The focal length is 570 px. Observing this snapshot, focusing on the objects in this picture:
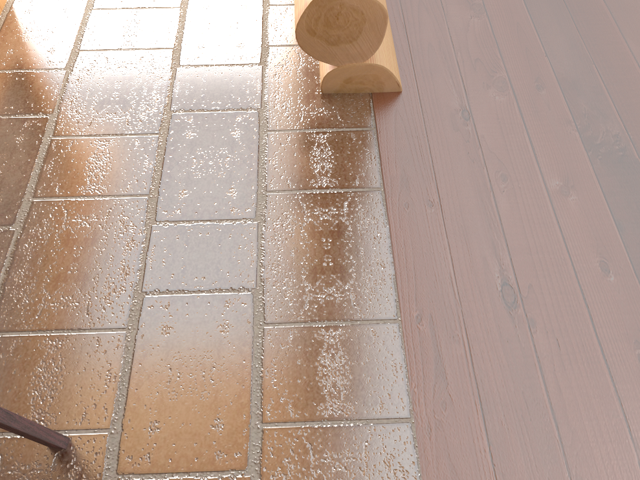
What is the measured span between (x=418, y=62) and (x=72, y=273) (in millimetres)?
1600

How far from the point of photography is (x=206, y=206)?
78.4 inches

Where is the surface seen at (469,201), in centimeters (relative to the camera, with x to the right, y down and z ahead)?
(52, -13, 201)

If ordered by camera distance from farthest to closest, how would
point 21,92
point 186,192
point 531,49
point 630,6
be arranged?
point 630,6, point 531,49, point 21,92, point 186,192

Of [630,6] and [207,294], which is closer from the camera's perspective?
[207,294]

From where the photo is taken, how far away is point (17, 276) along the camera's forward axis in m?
1.83

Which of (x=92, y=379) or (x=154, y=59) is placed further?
(x=154, y=59)

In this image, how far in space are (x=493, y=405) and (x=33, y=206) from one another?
64.3 inches

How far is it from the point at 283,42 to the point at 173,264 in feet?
3.91

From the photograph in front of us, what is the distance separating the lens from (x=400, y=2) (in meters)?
2.68

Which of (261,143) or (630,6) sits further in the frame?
(630,6)

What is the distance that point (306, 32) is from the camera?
2.08 meters

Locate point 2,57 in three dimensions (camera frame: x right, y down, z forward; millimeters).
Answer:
(-1356, -782, 2446)

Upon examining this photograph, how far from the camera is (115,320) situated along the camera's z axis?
1.74 metres

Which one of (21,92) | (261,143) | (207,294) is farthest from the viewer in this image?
(21,92)

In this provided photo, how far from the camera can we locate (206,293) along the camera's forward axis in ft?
5.88

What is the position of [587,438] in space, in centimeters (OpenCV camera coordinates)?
(72, 53, 154)

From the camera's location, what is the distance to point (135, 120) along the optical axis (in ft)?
7.31

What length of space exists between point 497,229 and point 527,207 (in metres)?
0.15

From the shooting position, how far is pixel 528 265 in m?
1.86

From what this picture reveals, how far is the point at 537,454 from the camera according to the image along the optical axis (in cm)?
152

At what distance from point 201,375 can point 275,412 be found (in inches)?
9.5

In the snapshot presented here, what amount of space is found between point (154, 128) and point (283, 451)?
132 cm
